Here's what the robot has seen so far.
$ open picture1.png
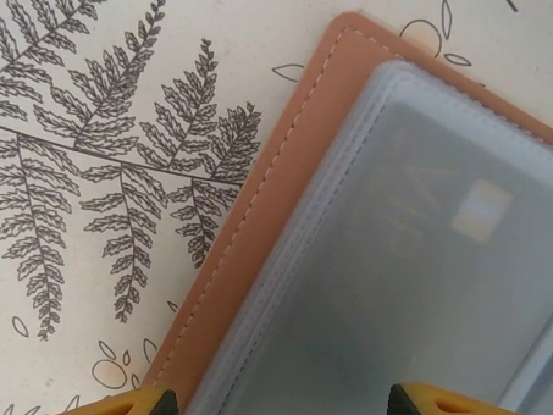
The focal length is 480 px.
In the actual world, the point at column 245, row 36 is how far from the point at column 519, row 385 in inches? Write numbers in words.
Four inches

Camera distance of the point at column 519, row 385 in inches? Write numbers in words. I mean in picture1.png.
Four inches

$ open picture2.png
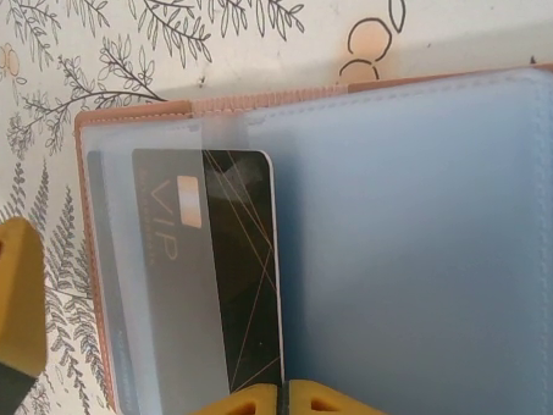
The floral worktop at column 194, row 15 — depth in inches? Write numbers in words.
Five inches

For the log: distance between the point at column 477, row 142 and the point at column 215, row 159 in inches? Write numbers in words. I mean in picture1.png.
Two inches

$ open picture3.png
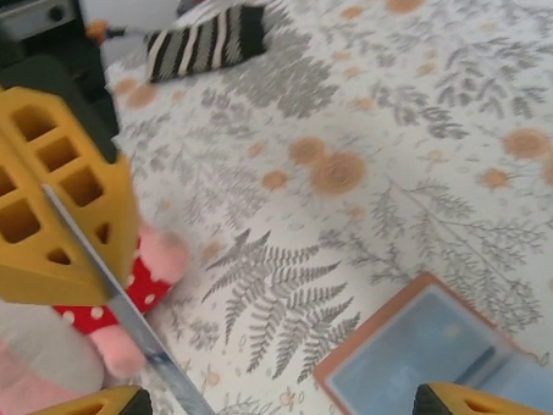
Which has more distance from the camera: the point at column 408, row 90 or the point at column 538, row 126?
The point at column 408, row 90

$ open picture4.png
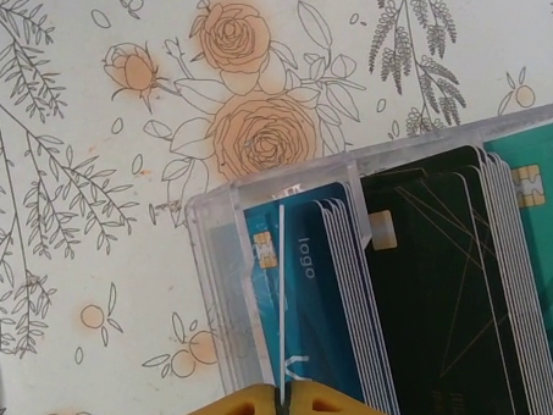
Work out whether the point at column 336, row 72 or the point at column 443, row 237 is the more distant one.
The point at column 336, row 72

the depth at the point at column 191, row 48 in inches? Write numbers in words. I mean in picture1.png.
Four inches

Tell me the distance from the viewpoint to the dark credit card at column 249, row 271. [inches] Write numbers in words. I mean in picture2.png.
Four inches

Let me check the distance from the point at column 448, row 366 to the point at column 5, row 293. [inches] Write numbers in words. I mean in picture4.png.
Six inches

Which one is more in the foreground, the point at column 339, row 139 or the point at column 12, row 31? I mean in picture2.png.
The point at column 339, row 139

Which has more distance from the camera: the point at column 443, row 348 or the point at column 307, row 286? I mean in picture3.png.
The point at column 307, row 286

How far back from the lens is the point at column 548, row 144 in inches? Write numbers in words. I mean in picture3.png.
Fourteen inches

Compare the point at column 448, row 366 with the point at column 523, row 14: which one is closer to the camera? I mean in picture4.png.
The point at column 448, row 366

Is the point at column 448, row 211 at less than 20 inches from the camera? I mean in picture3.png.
Yes

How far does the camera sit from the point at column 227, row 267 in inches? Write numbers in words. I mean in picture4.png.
Seven inches

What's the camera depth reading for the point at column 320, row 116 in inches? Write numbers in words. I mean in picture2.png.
Four inches

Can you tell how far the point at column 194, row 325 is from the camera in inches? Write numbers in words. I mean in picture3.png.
Fourteen inches

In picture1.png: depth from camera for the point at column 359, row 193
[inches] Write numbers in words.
Four inches

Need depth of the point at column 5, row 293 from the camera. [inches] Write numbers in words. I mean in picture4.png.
Seven inches

